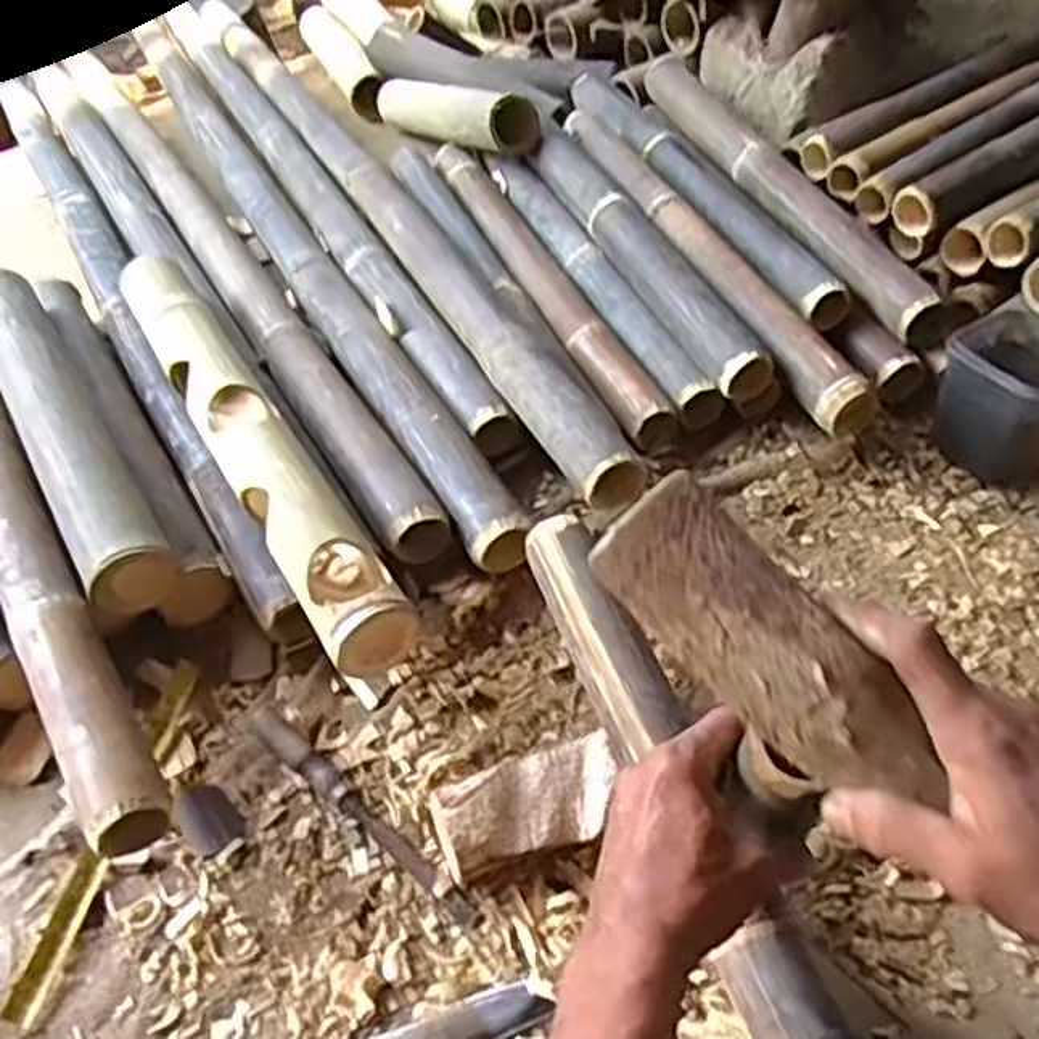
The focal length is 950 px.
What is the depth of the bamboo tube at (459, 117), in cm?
138.3
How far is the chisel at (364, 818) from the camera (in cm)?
73.5
